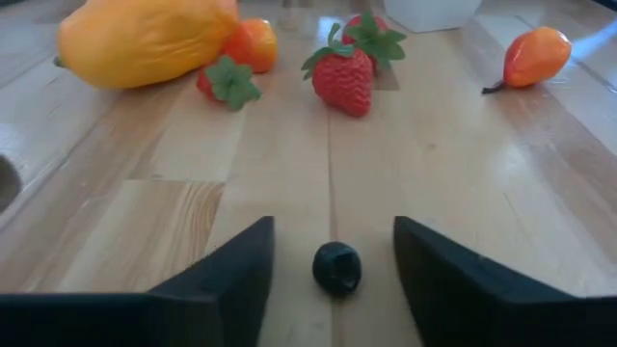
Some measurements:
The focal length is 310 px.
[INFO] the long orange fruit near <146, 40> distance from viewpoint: 16.2 centimeters
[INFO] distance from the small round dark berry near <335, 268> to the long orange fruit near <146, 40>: 15.2 centimeters
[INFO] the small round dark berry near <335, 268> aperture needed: 1.6 centimeters
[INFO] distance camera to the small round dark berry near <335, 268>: 9.6 centimeters
